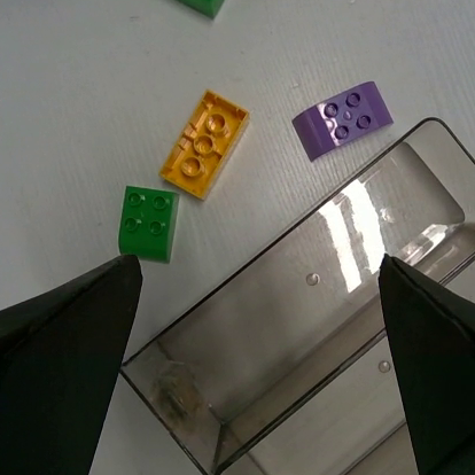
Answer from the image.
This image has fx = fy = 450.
Is the purple brick at (352, 113) inside a full-height crop that spans from the image's right edge to the gripper?
yes

Panning a tight window horizontally from the orange-yellow lego at (212, 132) toward the purple brick at (352, 113): is that a pan to the right or left?
right

